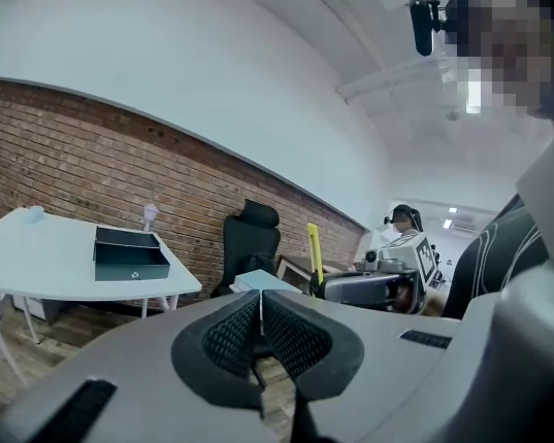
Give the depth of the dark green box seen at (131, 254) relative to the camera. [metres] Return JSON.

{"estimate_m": 0.408}

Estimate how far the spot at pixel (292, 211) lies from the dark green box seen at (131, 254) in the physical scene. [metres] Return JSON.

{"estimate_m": 1.317}

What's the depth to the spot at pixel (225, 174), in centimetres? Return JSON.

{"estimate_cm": 106.5}

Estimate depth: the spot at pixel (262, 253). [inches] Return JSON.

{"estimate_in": 40.1}

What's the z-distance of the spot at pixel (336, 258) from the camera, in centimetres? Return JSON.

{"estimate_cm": 226.8}

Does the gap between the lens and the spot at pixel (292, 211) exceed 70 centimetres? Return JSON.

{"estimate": true}

